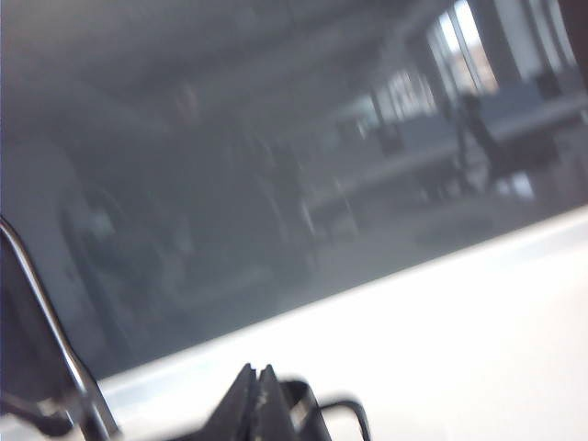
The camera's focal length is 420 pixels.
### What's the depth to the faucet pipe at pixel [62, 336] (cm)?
57.7 centimeters

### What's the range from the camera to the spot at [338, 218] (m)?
0.639 meters

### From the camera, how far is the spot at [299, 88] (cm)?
61.7 centimeters

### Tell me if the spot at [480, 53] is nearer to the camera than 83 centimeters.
Yes

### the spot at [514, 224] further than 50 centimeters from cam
Yes

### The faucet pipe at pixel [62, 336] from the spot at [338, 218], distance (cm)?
42.4 centimeters

